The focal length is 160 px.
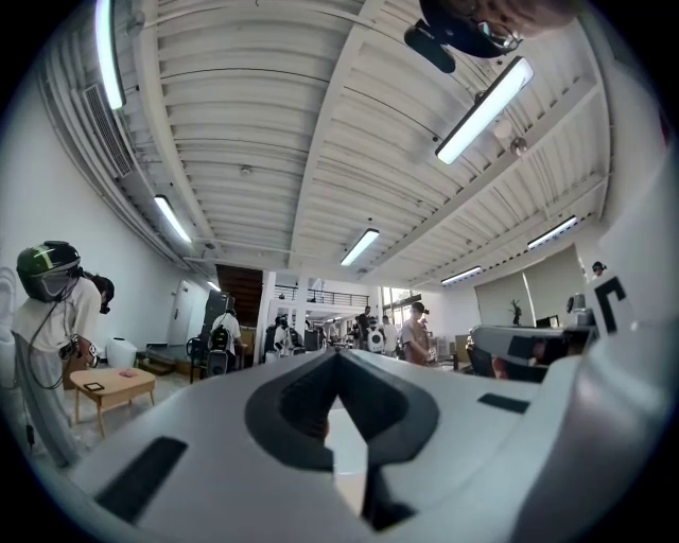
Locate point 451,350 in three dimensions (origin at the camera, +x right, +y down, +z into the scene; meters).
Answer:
(3.891, 2.707, 4.432)

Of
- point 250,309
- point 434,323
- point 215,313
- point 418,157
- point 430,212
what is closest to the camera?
point 418,157

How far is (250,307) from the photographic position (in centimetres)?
413.8

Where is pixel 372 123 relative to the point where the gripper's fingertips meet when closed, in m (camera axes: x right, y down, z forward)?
(0.311, -1.364, 0.990)

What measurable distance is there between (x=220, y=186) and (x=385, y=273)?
4010mm

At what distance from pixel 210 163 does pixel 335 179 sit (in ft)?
4.886

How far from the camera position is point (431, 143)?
1188mm

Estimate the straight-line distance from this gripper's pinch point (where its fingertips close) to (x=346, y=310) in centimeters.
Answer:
534.4

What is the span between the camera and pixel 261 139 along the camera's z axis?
1.205m

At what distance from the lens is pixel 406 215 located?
2.194 metres

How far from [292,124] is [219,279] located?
400.4cm

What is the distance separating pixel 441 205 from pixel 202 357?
15.818 feet

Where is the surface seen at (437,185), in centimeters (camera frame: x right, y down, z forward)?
(123.4, -105.8, 163.4)

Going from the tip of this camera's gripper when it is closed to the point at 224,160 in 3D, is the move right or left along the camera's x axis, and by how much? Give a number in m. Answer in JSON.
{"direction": "left", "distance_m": 1.256}

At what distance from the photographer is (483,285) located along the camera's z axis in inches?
162.90

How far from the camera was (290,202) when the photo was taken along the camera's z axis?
2.025 meters

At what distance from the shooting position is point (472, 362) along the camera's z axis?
133.2 centimetres

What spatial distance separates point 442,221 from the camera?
196.8 centimetres

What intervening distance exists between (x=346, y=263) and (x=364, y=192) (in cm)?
145.9

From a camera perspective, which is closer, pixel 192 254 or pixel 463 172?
pixel 463 172

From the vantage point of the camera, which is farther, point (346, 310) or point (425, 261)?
point (346, 310)

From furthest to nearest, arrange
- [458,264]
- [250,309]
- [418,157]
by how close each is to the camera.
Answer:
[250,309] > [458,264] > [418,157]

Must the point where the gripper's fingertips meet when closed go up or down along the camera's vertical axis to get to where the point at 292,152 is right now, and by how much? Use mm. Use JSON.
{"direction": "up", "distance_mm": 1261}

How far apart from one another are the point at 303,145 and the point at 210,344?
2845 mm

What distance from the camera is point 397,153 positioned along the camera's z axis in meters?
1.348

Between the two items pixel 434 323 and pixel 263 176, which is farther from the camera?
pixel 434 323

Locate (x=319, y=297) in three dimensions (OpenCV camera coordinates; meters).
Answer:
(-0.589, 0.913, 5.455)
